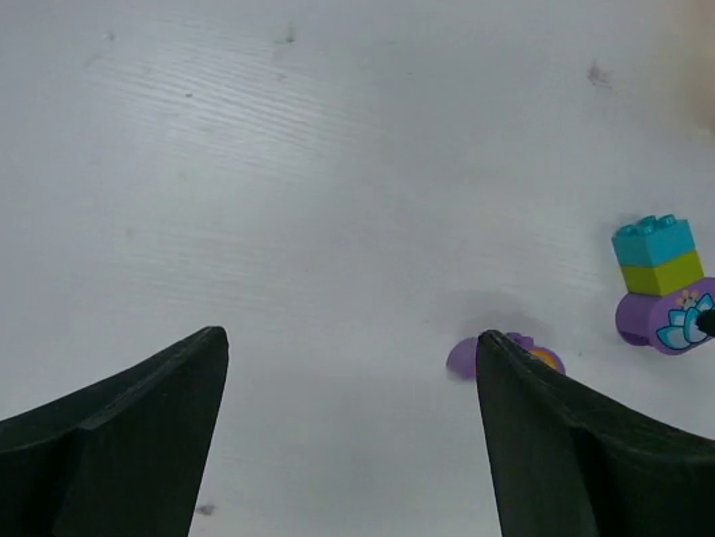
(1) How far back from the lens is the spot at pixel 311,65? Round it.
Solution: 12 inches
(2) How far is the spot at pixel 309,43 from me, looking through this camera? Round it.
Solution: 12 inches
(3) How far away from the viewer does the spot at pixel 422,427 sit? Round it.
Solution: 13 inches
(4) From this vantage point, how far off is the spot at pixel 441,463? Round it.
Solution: 13 inches
